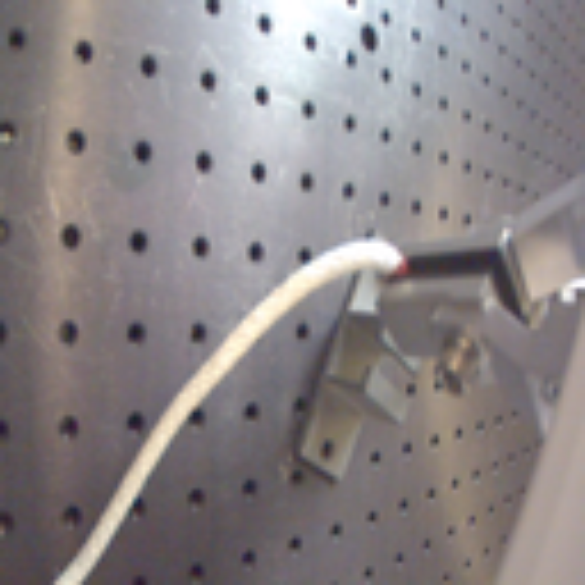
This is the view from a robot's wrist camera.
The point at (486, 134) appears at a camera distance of 29 centimetres.
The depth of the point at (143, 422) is 17 centimetres.
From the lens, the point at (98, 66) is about 15 centimetres away.
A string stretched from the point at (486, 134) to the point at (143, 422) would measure 25 centimetres.
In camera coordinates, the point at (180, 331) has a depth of 17 centimetres.
